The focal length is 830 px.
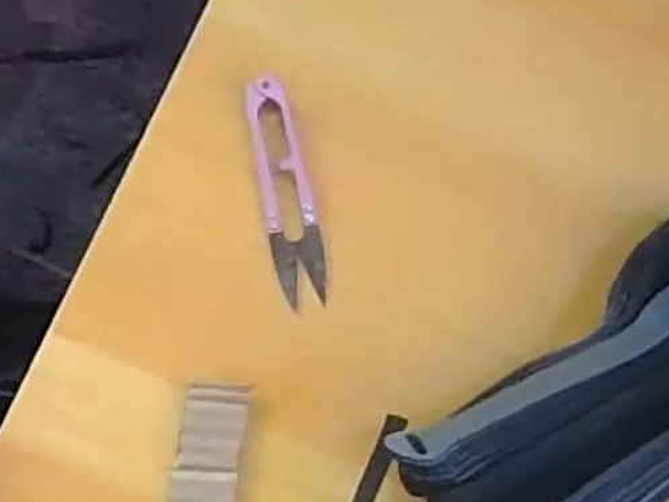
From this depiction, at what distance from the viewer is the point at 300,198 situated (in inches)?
14.81

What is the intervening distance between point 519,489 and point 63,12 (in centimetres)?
79.3

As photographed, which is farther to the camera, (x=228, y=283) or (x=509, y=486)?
(x=228, y=283)

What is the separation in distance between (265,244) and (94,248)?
0.075 meters

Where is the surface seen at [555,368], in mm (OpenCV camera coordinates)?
(90, 48, 336)

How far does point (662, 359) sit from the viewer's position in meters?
0.322

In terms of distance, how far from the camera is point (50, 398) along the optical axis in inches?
13.98

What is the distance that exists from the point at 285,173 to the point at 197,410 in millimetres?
112

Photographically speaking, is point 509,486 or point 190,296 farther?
point 190,296

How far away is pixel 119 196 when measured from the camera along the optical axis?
371mm

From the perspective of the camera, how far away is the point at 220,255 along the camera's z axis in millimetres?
374

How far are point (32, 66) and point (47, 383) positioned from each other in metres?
0.578

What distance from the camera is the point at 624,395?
31.6cm

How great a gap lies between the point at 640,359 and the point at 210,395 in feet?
0.580

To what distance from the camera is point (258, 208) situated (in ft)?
1.230

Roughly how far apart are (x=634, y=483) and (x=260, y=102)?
225 millimetres

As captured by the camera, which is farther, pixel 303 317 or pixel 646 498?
pixel 303 317

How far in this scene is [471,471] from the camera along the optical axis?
31.6 cm

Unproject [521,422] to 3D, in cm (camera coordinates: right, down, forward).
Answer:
(7.2, 6.7, 31.8)

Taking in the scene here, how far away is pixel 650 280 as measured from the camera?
1.166 feet

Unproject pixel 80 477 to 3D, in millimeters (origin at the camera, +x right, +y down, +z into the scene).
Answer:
(-109, 98, 352)
